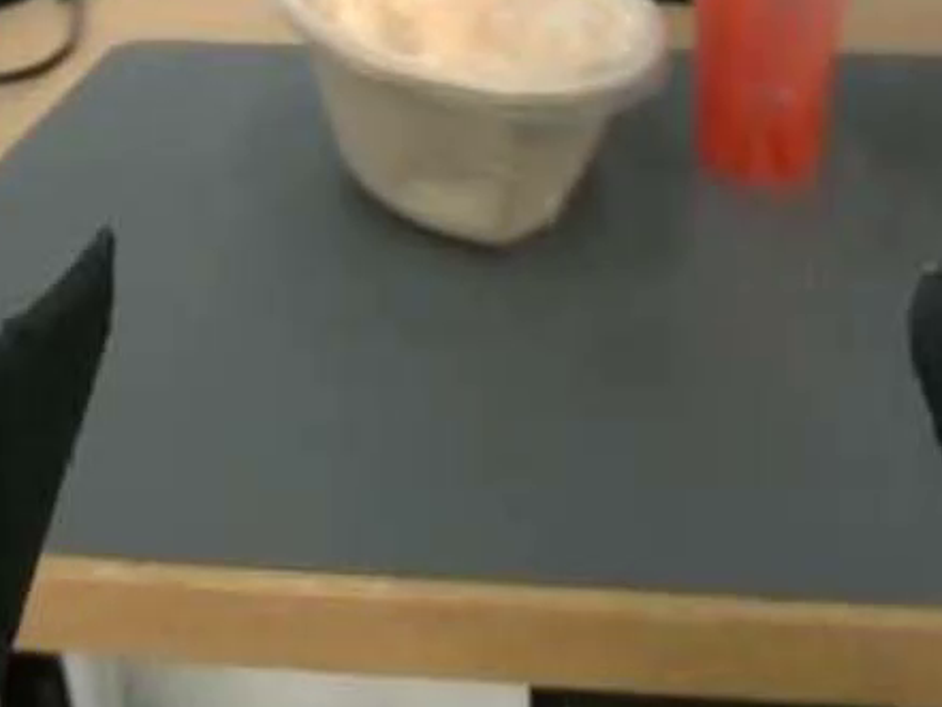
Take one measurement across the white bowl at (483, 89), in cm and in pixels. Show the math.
Physical size ≈ 13.5 cm
Opposite edges: (319, 89), (648, 89)
Size in pixels = 648 − 319 = 329 px
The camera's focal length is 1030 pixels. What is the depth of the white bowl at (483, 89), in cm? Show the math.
Distance = focal length × physical size ÷ size in pixels = 1030 × 13.5 ÷ 329 = 42.3 cm
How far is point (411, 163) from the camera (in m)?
0.41
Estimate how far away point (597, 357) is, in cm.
36.4
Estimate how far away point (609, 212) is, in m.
0.45
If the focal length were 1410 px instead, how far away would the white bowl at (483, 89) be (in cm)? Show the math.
Distance = focal length × physical size ÷ size in pixels = 1410 × 13.5 ÷ 329 = 57.9 cm
